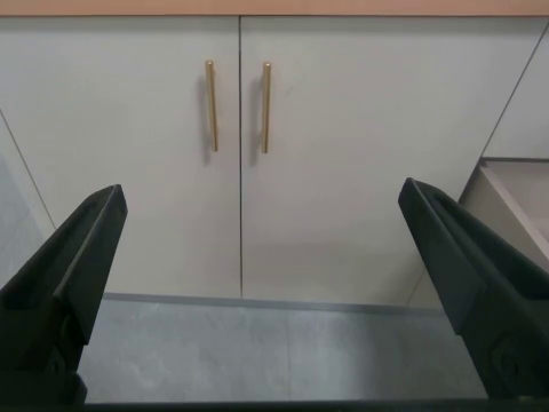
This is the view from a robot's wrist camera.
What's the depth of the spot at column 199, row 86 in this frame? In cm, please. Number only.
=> 55.0
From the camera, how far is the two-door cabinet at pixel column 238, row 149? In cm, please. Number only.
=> 62.6
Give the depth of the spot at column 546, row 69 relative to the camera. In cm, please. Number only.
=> 55.2
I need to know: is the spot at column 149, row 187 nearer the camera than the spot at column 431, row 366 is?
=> yes
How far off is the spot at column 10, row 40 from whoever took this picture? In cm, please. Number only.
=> 49.3
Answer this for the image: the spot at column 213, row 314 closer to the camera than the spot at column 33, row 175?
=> no
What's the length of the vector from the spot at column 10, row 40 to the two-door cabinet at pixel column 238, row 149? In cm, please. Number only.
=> 37.1
